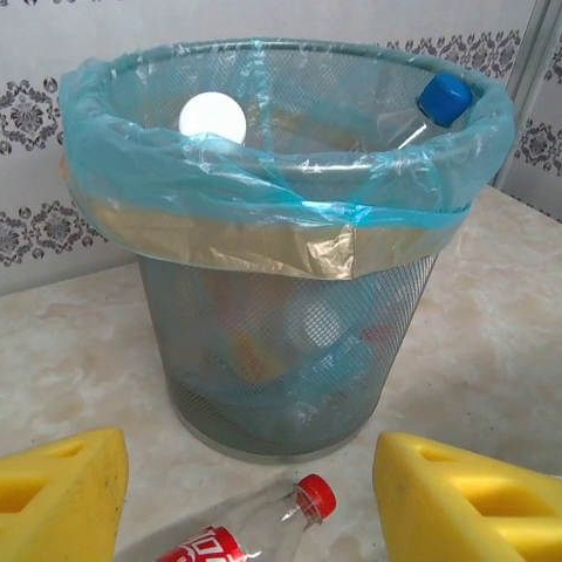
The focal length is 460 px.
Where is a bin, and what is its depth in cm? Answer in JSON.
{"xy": [287, 246], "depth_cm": 21.0}
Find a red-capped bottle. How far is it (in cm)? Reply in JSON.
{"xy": [267, 532], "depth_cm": 30.4}
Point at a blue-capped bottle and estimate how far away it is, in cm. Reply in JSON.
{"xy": [446, 98], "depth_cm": 29.9}
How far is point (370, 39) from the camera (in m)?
0.604
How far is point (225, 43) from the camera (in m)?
0.389
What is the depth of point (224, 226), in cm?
21.0
